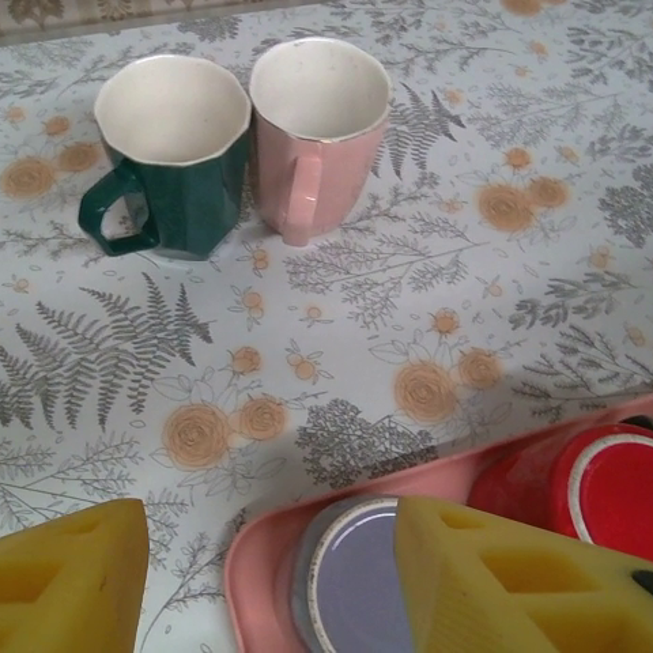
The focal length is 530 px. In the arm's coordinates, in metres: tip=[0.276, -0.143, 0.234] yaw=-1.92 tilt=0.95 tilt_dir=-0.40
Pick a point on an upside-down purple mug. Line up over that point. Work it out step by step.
Upside-down purple mug: at (359, 580)
Going straight down, the gripper lands at: (243, 580)
Error right in the picture ≈ 0.044 m
Error up in the picture ≈ -0.003 m
Picture right, in the arm's axes = (cos(yaw), sin(yaw)) = (cos(-1.92), sin(-1.92)) = (-0.342, -0.940)
Picture up, in the arm's axes = (-sin(yaw), cos(yaw)) = (0.940, -0.342)
Move = error right × picture right + error up × picture up = 0.044 × (-0.342, -0.940) + (-0.003) × (0.940, -0.342) = (-0.018, -0.040) m
New position = tip + move = (0.276, -0.143) + (-0.018, -0.040) = (0.258, -0.183) m
Distance to move = √((-0.018)² + (-0.040)²) = 0.044 m
Already lined up (within 0.02 m)? 0.044 ≥ 0.02, so no
